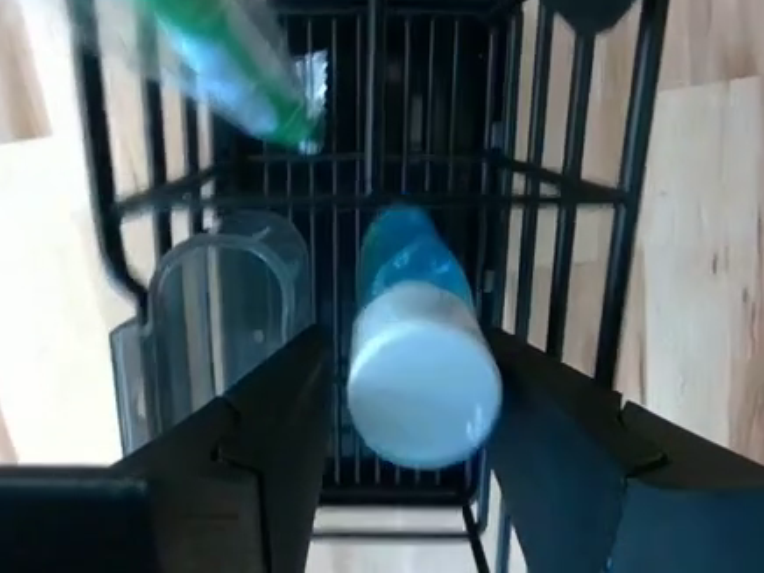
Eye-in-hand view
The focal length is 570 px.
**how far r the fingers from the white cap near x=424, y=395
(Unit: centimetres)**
3.1 centimeters

